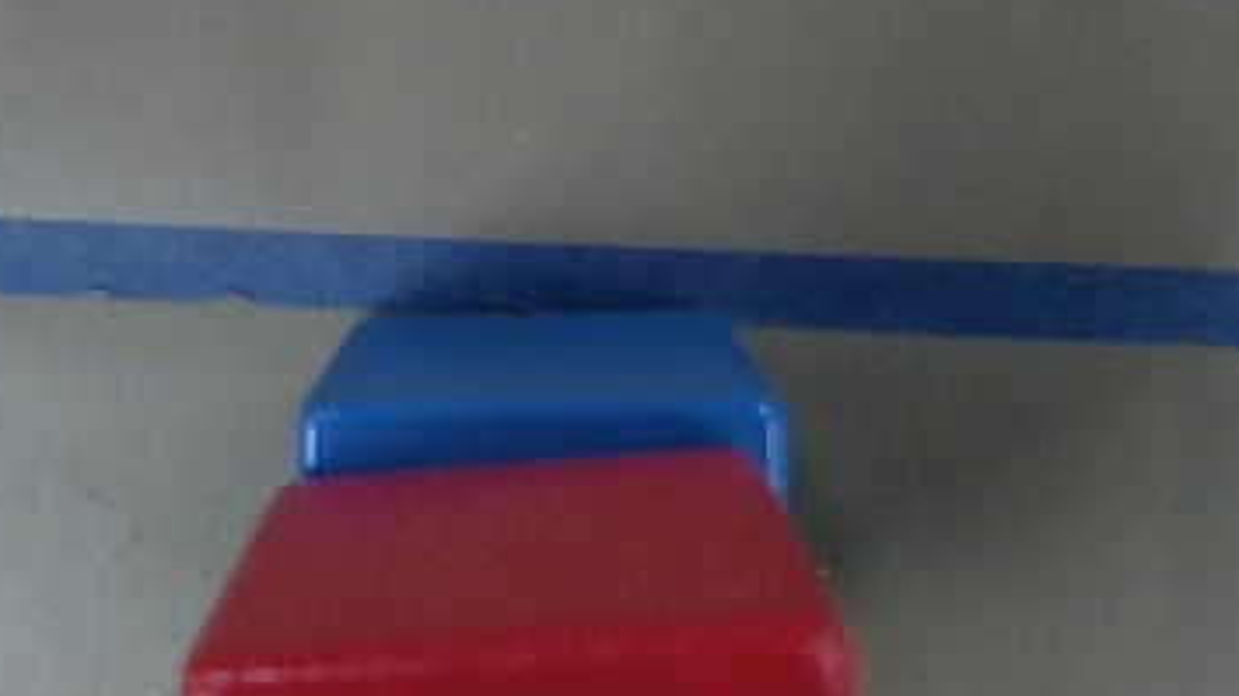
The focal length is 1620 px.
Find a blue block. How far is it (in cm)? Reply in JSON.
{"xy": [421, 386], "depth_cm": 17.2}
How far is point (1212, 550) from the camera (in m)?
0.211
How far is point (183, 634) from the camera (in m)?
0.224
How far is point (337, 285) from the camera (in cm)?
21.1
